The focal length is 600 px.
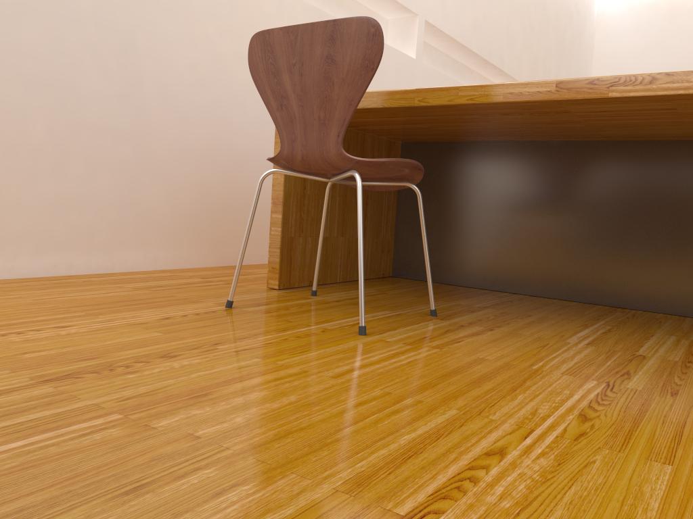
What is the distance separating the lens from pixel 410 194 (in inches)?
96.2

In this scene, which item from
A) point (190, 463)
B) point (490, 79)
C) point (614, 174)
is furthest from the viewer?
point (490, 79)

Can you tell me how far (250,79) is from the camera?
8.27ft

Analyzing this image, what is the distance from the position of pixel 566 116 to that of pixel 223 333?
1.07 metres

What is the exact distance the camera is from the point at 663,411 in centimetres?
91

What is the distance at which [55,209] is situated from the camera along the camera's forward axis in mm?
1875

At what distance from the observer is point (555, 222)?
6.97 ft

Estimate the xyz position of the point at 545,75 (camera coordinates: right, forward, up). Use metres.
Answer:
(1.92, 5.79, 1.78)

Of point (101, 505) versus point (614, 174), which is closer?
point (101, 505)

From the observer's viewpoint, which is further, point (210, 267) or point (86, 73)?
point (210, 267)

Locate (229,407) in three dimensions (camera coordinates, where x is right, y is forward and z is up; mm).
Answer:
(-157, 802, -198)

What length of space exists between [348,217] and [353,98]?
881 millimetres

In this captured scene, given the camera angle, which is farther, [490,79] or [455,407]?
[490,79]

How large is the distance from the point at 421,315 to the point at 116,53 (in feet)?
4.37

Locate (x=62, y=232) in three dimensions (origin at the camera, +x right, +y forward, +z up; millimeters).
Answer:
(-899, 1901, 87)

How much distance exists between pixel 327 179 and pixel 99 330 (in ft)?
2.12

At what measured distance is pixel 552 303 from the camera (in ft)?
6.66

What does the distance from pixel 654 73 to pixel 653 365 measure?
2.04ft

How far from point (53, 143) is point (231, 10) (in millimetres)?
951

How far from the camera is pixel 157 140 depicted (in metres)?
2.16

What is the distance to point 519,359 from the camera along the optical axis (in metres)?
1.18

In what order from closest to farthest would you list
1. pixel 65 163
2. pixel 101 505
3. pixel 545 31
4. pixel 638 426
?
pixel 101 505
pixel 638 426
pixel 65 163
pixel 545 31

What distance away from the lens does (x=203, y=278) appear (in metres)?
2.09
